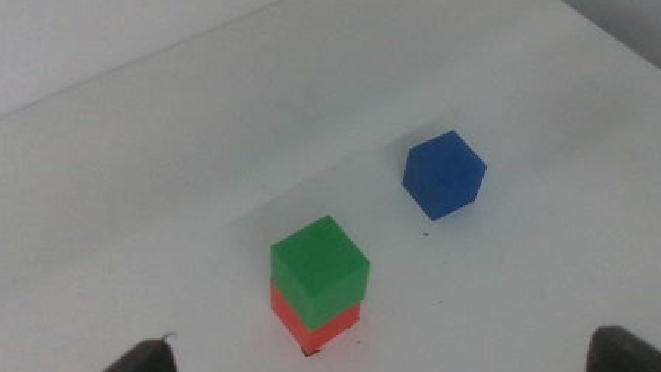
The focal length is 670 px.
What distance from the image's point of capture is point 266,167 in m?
0.629

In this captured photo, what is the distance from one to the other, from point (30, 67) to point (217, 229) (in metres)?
0.240

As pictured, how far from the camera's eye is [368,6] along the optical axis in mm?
769

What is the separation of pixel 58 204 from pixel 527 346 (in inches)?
16.48

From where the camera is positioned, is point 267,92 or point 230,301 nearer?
point 230,301

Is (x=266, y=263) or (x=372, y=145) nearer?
(x=266, y=263)

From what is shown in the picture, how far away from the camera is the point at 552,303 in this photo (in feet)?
1.779

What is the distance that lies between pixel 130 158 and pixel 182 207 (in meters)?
0.077

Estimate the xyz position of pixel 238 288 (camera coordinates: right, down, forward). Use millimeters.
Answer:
(-76, 84, 550)

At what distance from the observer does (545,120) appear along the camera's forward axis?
2.181 ft

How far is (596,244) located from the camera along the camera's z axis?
57.7 centimetres

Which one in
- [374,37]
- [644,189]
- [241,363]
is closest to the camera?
[241,363]

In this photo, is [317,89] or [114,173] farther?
[317,89]

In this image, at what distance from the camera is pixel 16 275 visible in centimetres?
55.8

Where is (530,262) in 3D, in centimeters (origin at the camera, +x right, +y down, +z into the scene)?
(17.2, 6.6, 56.6)

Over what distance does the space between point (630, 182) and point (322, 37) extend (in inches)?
13.87

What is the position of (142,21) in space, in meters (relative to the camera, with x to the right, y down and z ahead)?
(-0.187, -0.163, 0.687)

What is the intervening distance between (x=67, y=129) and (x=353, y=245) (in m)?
0.344

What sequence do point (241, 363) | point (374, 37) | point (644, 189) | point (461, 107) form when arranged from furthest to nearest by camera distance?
point (374, 37) → point (461, 107) → point (644, 189) → point (241, 363)

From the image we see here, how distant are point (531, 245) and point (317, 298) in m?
0.227

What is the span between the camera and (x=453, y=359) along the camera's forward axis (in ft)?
1.681

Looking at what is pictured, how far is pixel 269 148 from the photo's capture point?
643 mm

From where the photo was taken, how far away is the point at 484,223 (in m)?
0.589
